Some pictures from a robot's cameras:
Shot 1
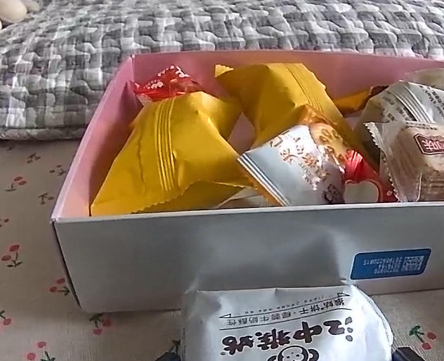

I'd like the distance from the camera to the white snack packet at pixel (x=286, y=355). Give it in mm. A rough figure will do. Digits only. 127
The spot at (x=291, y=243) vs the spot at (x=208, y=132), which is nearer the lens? spot at (x=291, y=243)
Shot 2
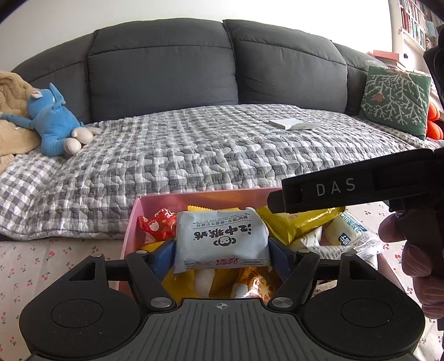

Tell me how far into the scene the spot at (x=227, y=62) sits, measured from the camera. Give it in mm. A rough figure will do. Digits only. 700
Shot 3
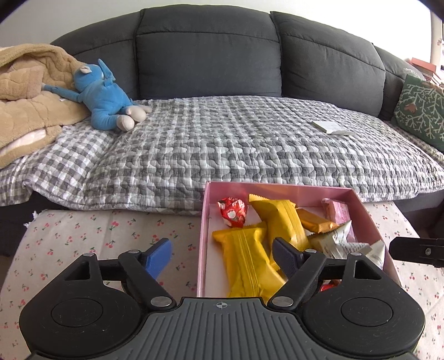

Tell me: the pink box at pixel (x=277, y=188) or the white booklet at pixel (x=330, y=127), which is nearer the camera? pink box
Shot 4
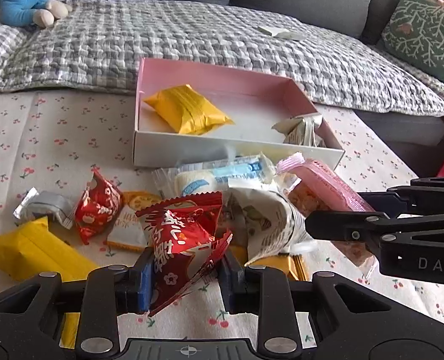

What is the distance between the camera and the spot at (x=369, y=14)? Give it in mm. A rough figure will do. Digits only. 1056
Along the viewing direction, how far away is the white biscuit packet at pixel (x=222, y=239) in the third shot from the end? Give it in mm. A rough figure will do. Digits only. 134
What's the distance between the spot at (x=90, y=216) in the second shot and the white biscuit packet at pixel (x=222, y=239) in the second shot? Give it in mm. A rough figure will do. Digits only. 213
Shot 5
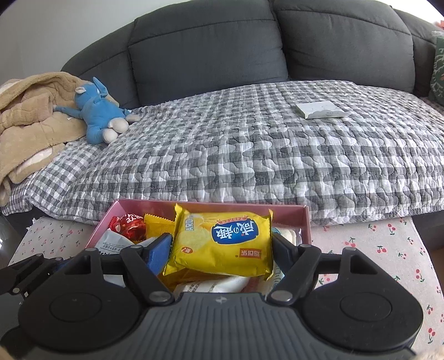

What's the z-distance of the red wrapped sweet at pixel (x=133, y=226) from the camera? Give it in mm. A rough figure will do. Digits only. 242
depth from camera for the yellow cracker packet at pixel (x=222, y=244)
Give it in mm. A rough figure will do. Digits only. 126
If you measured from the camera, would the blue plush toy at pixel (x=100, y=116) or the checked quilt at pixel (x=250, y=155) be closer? checked quilt
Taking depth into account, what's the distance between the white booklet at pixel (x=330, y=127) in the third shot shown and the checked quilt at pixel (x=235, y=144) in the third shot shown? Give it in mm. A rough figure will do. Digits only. 264
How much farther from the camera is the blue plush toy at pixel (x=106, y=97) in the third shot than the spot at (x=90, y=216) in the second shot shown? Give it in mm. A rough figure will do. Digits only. 245
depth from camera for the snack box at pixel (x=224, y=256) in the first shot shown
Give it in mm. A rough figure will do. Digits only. 172
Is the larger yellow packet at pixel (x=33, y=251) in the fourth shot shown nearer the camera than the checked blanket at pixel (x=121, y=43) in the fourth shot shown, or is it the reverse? larger yellow packet
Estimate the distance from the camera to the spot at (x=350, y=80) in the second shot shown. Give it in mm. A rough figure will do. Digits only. 810
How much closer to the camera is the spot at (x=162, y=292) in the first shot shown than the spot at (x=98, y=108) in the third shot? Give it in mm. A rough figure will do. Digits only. 308
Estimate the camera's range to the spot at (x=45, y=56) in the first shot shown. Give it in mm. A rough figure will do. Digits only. 370
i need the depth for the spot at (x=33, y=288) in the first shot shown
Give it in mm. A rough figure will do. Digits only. 209
